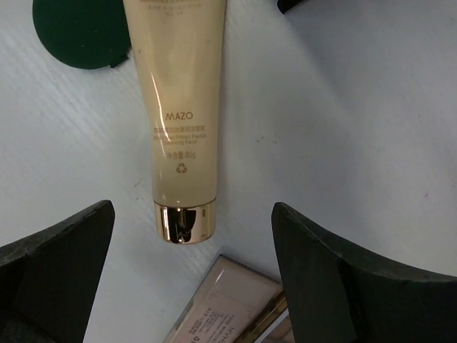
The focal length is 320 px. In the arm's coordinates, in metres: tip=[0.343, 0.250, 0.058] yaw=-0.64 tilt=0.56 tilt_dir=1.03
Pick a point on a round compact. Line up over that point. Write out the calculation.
Round compact: pixel (78, 17)
Spot straight below the gripper: (192, 202)
Gap right in the picture: about -0.059 m
Gap up in the picture: about 0.087 m
Picture right, in the arm's axes = (cos(yaw), sin(yaw)) = (cos(-0.64), sin(-0.64)) = (0.802, -0.597)
Picture up, in the arm's axes = (-sin(yaw), cos(yaw)) = (0.597, 0.802)
Move = gap right * picture right + gap up * picture up = -0.059 * (0.802, -0.597) + 0.087 * (0.597, 0.802) = (0.005, 0.105) m
Target = tip + move = (0.343, 0.250) + (0.005, 0.105) = (0.348, 0.355) m
Distance to move = sqrt(0.005^2 + 0.105^2) = 0.105 m
Lined up before moving (within 0.02 m)? 0.105 >= 0.02, so no
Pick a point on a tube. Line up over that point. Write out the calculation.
Tube: pixel (180, 115)
Spot straight below the gripper: (192, 202)
Gap right in the picture: about -0.006 m
Gap up in the picture: about 0.042 m
Picture right, in the arm's axes = (cos(yaw), sin(yaw)) = (cos(-0.64), sin(-0.64)) = (0.802, -0.597)
Picture up, in the arm's axes = (-sin(yaw), cos(yaw)) = (0.597, 0.802)
Move = gap right * picture right + gap up * picture up = -0.006 * (0.802, -0.597) + 0.042 * (0.597, 0.802) = (0.020, 0.037) m
Target = tip + move = (0.343, 0.250) + (0.020, 0.037) = (0.363, 0.287) m
Distance to move = sqrt(0.020^2 + 0.037^2) = 0.042 m
Lined up before moving (within 0.02 m)? 0.042 >= 0.02, so no
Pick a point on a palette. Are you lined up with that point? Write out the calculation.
Palette: pixel (221, 318)
Spot straight below the gripper: (192, 202)
Gap right in the picture: about 0.016 m
Gap up in the picture: about -0.095 m
Picture right, in the arm's axes = (cos(yaw), sin(yaw)) = (cos(-0.64), sin(-0.64)) = (0.802, -0.597)
Picture up, in the arm's axes = (-sin(yaw), cos(yaw)) = (0.597, 0.802)
Move = gap right * picture right + gap up * picture up = 0.016 * (0.802, -0.597) + (-0.095) * (0.597, 0.802) = (-0.044, -0.086) m
Target = tip + move = (0.343, 0.250) + (-0.044, -0.086) = (0.299, 0.164) m
Distance to move = sqrt((-0.044)^2 + (-0.086)^2) = 0.097 m
Lined up (within 0.02 m)? 0.097 >= 0.02, so no
